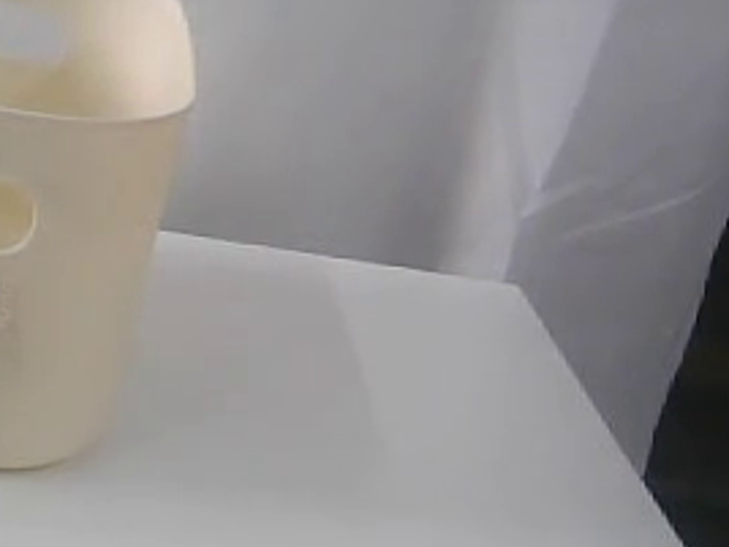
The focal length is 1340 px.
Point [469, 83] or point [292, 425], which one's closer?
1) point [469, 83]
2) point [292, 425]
2
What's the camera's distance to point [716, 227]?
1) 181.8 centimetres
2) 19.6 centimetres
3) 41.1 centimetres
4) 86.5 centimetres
4
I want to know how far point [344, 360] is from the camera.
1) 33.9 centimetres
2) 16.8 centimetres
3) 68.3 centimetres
3
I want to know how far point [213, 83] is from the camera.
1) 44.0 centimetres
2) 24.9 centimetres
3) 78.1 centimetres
3
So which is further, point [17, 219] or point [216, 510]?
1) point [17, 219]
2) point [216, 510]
1
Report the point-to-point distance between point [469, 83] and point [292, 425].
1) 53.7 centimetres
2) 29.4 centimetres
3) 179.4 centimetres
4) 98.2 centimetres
2
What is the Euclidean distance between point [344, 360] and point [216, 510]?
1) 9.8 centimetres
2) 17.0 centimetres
2
